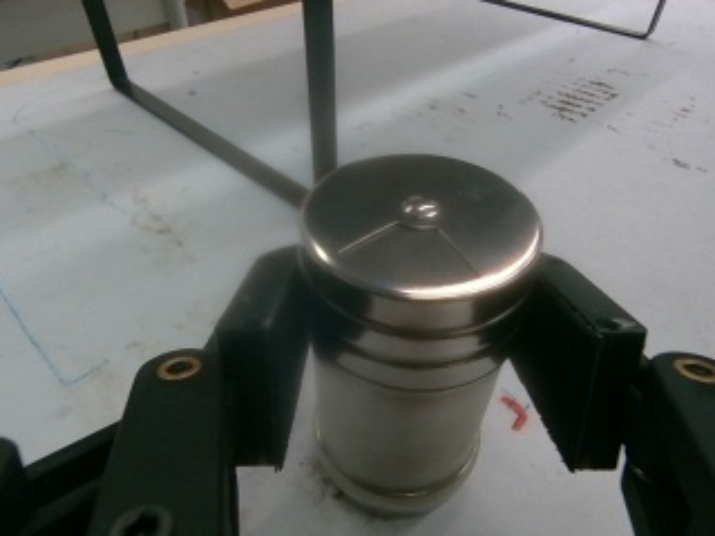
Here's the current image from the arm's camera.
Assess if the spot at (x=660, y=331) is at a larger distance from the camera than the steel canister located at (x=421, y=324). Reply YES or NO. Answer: YES
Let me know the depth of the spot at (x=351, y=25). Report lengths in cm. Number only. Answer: 41.0
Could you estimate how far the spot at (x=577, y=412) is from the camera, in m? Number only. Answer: 0.075
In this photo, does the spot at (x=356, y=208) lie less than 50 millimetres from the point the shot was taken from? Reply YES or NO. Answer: NO
